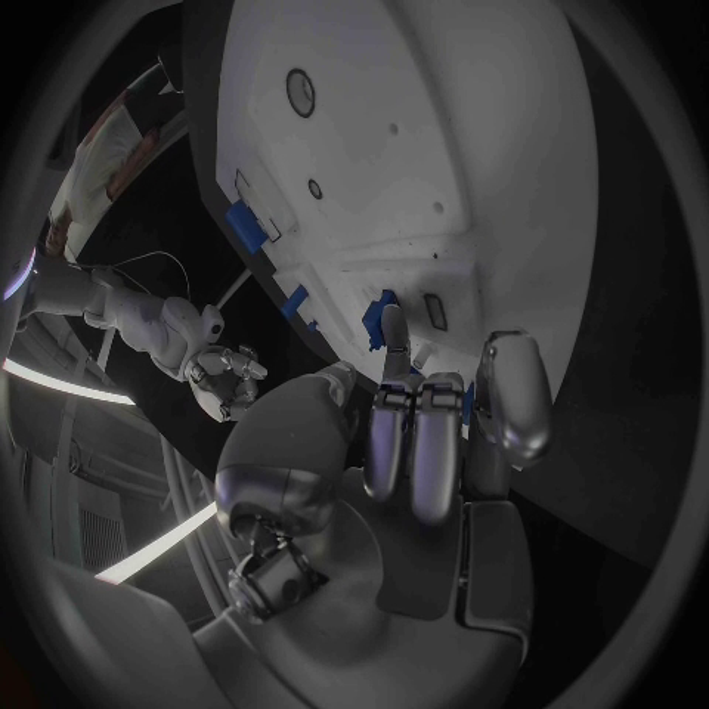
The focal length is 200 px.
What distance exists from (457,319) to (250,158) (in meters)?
0.198

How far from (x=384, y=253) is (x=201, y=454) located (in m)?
1.293

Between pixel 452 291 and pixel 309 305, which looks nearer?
pixel 452 291

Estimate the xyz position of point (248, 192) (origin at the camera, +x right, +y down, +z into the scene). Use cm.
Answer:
(-10.4, -12.4, 15.1)

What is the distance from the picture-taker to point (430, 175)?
0.063 m

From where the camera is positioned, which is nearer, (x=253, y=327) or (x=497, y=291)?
(x=497, y=291)

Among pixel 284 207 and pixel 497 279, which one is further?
pixel 284 207

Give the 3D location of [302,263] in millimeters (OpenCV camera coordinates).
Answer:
(-68, -89, 228)

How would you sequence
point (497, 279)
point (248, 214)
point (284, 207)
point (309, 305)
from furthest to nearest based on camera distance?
point (309, 305)
point (248, 214)
point (284, 207)
point (497, 279)

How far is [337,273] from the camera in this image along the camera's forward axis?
7.52 inches

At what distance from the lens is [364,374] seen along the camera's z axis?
36.2cm

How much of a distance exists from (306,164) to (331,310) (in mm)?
153

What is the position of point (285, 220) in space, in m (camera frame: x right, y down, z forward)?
(-0.067, -0.101, 0.165)

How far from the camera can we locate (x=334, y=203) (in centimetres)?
11.2

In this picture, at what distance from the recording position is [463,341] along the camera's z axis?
11.7cm

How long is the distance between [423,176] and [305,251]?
169 mm

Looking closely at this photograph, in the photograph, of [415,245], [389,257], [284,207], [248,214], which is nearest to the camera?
[415,245]

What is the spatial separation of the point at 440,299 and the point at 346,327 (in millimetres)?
169

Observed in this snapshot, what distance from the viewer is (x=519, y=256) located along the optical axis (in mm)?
65

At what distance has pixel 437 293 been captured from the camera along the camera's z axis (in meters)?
0.106

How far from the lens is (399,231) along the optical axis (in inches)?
3.77

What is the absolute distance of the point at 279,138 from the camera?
9.7 cm

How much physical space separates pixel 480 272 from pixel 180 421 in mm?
1335
